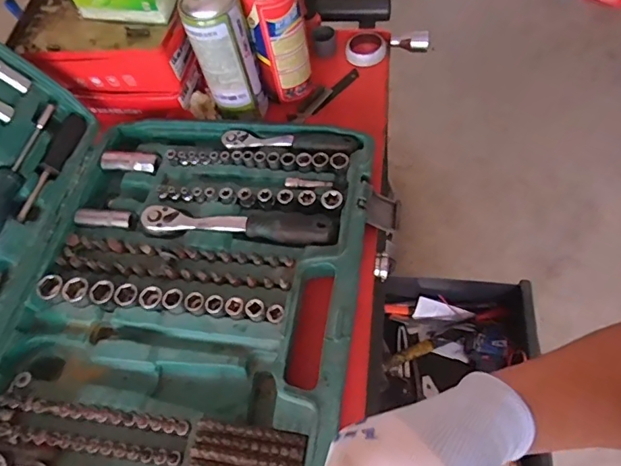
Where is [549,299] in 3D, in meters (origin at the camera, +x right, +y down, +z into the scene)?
(0.748, 0.207, 1.492)

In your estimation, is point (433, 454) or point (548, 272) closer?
point (433, 454)

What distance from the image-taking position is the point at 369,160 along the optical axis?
0.52m

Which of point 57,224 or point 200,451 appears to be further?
point 57,224

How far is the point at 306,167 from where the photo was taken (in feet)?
1.70

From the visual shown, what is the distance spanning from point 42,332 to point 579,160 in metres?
1.87

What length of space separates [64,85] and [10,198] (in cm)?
17.4

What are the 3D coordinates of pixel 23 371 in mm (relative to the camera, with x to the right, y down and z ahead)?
(-275, 134, 469)

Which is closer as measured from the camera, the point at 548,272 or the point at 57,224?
the point at 57,224

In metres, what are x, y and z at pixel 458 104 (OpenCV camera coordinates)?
(0.599, -0.520, 1.932)

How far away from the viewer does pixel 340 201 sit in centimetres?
48.4

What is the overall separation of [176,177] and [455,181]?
1.45m

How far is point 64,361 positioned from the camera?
472 mm

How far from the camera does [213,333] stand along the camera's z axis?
0.44 meters

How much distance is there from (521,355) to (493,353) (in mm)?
64

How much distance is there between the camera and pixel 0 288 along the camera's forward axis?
47.9cm

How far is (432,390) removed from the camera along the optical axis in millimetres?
1190

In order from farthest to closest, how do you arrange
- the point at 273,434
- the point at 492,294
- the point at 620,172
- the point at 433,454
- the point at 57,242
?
1. the point at 620,172
2. the point at 492,294
3. the point at 57,242
4. the point at 273,434
5. the point at 433,454

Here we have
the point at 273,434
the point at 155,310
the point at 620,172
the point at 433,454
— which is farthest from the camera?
the point at 620,172

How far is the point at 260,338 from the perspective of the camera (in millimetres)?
436

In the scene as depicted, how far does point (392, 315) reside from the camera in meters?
1.27

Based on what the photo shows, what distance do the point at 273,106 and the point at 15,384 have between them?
0.42 m

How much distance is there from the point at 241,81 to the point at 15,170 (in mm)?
261
